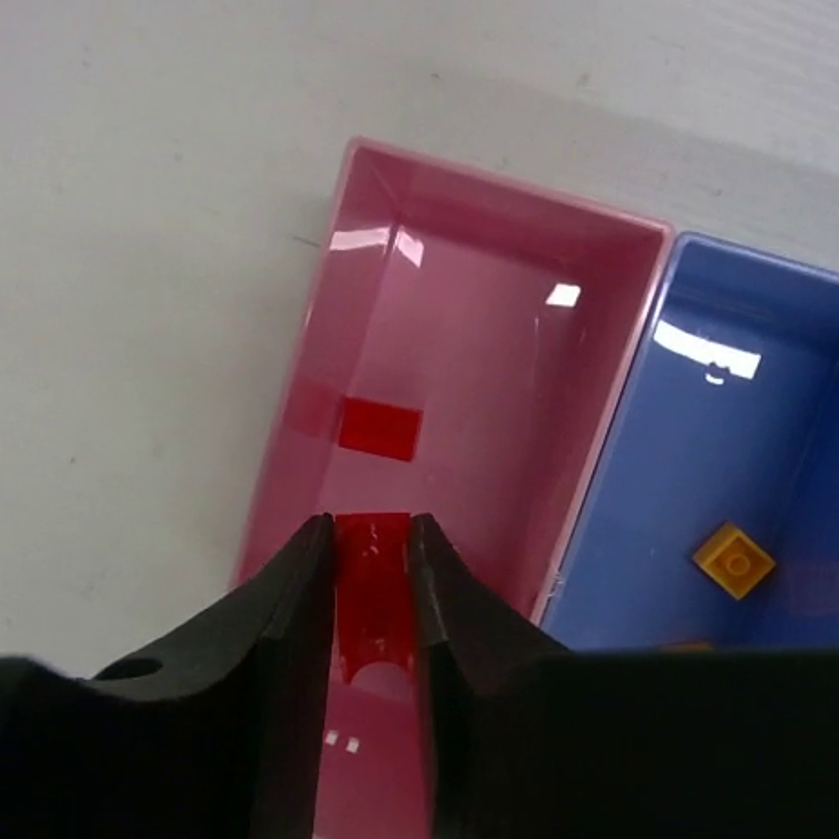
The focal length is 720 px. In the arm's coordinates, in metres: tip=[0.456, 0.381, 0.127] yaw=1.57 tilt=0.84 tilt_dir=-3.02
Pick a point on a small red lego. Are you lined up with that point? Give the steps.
Small red lego: pixel (370, 598)
Where the gripper would land, going straight down: (373, 532)
Gap right in the image ≈ 0.001 m
Gap up in the image ≈ -0.010 m
Image right, in the arm's axes = (cos(yaw), sin(yaw)) = (cos(1.57), sin(1.57)) = (0.001, 1.000)
Image up, in the arm's axes = (-sin(yaw), cos(yaw)) = (-1.000, 0.001)
Move = gap right * image right + gap up * image up = 0.001 * (0.001, 1.000) + (-0.010) * (-1.000, 0.001) = (0.010, 0.001) m
Target = tip + move = (0.456, 0.381) + (0.010, 0.001) = (0.466, 0.382) m
Distance to move = sqrt(0.010^2 + 0.001^2) = 0.010 m
Lined up (within 0.02 m)? 0.010 < 0.02, so yes
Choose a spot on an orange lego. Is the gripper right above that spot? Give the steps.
Orange lego: pixel (727, 560)
Where the gripper would land, going straight down: (373, 532)
Gap right in the image ≈ 0.095 m
Gap up in the image ≈ -0.021 m
Image right, in the arm's axes = (cos(yaw), sin(yaw)) = (cos(1.57), sin(1.57)) = (0.001, 1.000)
Image up, in the arm's axes = (-sin(yaw), cos(yaw)) = (-1.000, 0.001)
Move = gap right * image right + gap up * image up = 0.095 * (0.001, 1.000) + (-0.021) * (-1.000, 0.001) = (0.021, 0.095) m
Target = tip + move = (0.456, 0.381) + (0.021, 0.095) = (0.477, 0.476) m
Distance to move = sqrt(0.021^2 + 0.095^2) = 0.097 m
Lined up (within 0.02 m)? 0.097 >= 0.02, so no
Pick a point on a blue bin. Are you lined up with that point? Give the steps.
Blue bin: pixel (830, 415)
Where the gripper would land, going straight down: (373, 532)
Gap right in the image ≈ 0.124 m
Gap up in the image ≈ 0.023 m
Image right, in the arm's axes = (cos(yaw), sin(yaw)) = (cos(1.57), sin(1.57)) = (0.001, 1.000)
Image up, in the arm's axes = (-sin(yaw), cos(yaw)) = (-1.000, 0.001)
Move = gap right * image right + gap up * image up = 0.124 * (0.001, 1.000) + 0.023 * (-1.000, 0.001) = (-0.023, 0.124) m
Target = tip + move = (0.456, 0.381) + (-0.023, 0.124) = (0.433, 0.505) m
Distance to move = sqrt((-0.023)^2 + 0.124^2) = 0.126 m
Lined up (within 0.02 m)? 0.126 >= 0.02, so no
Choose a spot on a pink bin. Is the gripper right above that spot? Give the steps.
Pink bin: pixel (504, 196)
Where the gripper would land, going straight down: (373, 532)
Gap right in the image ≈ 0.027 m
Gap up in the image ≈ 0.076 m
Image right, in the arm's axes = (cos(yaw), sin(yaw)) = (cos(1.57), sin(1.57)) = (0.001, 1.000)
Image up, in the arm's axes = (-sin(yaw), cos(yaw)) = (-1.000, 0.001)
Move = gap right * image right + gap up * image up = 0.027 * (0.001, 1.000) + 0.076 * (-1.000, 0.001) = (-0.076, 0.027) m
Target = tip + move = (0.456, 0.381) + (-0.076, 0.027) = (0.380, 0.408) m
Distance to move = sqrt((-0.076)^2 + 0.027^2) = 0.081 m
Lined up (within 0.02 m)? 0.081 >= 0.02, so no
